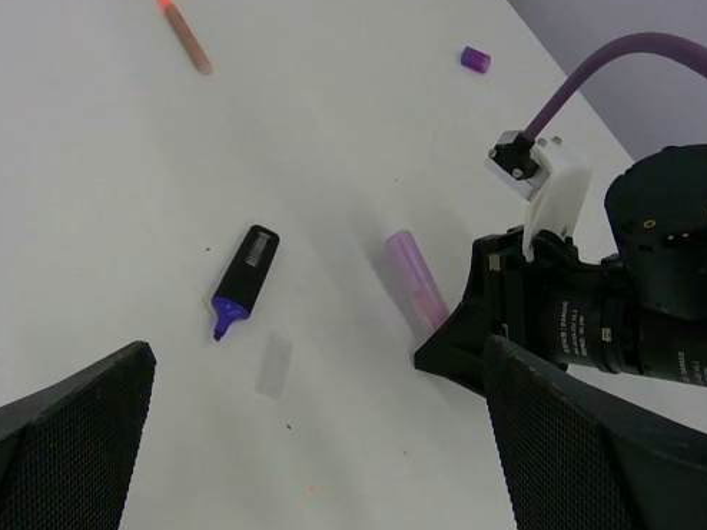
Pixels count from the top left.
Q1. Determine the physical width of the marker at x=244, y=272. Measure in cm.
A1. Side to side, the width of the marker at x=244, y=272 is about 2.6 cm.

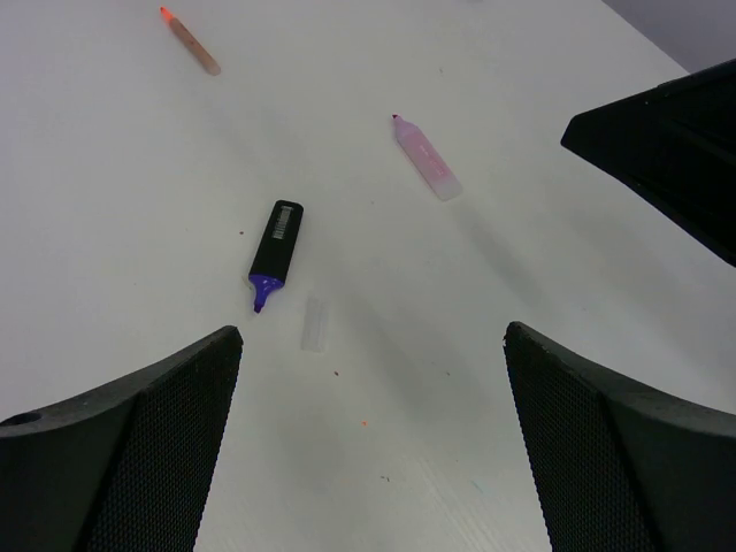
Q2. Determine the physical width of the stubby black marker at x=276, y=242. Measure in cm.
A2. Side to side, the width of the stubby black marker at x=276, y=242 is about 2.6 cm.

